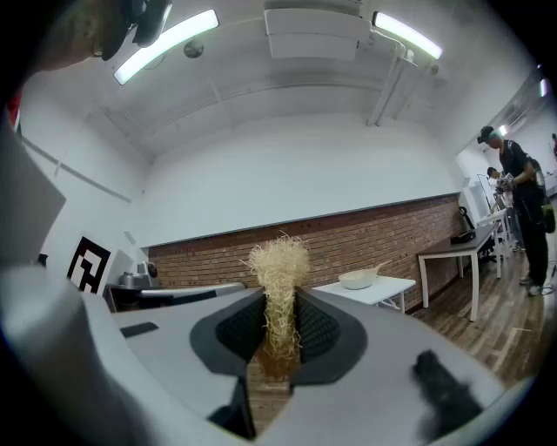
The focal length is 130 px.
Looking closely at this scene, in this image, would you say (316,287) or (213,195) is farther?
(213,195)

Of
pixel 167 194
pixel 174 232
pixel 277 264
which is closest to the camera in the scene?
pixel 277 264

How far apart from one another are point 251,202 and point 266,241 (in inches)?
17.78

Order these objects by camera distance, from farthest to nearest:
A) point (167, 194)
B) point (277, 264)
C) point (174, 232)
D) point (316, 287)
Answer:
point (167, 194)
point (174, 232)
point (316, 287)
point (277, 264)

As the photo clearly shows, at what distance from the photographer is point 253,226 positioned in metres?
1.327

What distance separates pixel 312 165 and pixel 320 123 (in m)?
0.858

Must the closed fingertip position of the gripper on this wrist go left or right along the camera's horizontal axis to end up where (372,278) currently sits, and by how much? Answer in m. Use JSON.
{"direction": "right", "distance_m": 0.665}

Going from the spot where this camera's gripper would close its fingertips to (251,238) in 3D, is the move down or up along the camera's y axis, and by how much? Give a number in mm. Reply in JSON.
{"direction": "down", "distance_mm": 122}

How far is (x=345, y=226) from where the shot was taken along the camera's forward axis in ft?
4.518

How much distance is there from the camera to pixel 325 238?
136.3 cm

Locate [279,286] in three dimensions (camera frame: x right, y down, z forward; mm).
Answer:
(0, 47, 91)

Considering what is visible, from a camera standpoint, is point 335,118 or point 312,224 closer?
point 312,224

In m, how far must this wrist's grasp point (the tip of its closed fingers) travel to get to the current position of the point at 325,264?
1.333

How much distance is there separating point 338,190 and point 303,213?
0.489 meters

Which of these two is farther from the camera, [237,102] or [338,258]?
[237,102]

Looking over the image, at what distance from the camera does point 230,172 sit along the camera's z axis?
1.508 metres

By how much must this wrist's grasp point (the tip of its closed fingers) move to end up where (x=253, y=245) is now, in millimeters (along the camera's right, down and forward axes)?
(-284, 196, 1297)

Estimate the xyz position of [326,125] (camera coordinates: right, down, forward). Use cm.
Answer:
(68.8, -144.6, 163.0)

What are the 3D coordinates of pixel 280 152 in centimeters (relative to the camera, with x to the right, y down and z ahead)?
(0.3, -86.9, 153.0)

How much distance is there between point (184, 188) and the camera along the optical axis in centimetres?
151.4

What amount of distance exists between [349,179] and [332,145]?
550 millimetres

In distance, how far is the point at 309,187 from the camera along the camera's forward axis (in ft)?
4.522

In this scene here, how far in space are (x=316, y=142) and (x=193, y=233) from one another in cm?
189.1

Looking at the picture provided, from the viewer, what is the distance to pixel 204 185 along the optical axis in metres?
1.493

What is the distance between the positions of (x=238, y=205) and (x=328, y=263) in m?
1.139

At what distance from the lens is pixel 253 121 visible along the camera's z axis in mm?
1741

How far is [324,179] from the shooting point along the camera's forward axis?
1394mm
